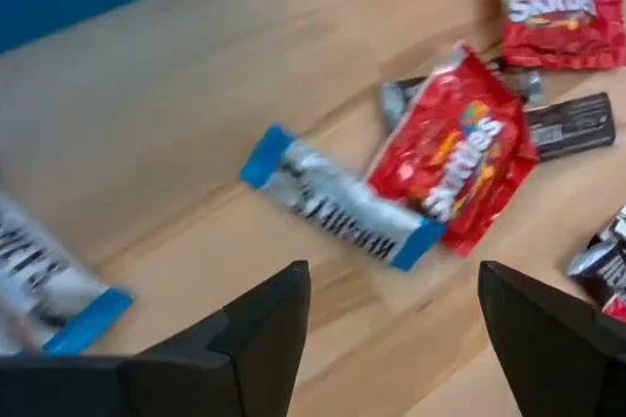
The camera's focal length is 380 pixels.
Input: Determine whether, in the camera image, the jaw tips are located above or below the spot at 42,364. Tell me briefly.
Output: In the camera image, the jaw tips are above the spot at 42,364.
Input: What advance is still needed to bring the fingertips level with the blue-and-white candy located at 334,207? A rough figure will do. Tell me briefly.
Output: Still 68 mm.
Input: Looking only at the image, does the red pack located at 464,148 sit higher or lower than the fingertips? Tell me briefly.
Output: The red pack located at 464,148 is higher in the image.
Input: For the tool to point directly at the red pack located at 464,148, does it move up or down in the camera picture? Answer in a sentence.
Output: Nudge it up.
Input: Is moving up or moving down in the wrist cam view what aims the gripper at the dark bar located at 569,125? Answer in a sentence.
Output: Shift up, then it points at the dark bar located at 569,125.
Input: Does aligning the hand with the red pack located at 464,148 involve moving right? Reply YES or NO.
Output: YES
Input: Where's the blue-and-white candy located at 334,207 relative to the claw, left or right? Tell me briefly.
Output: left
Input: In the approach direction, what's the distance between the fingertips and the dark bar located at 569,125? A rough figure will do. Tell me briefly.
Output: 108 mm forward.
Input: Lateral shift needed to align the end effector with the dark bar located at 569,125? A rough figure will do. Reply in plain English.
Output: 100 mm right to line up with the dark bar located at 569,125.
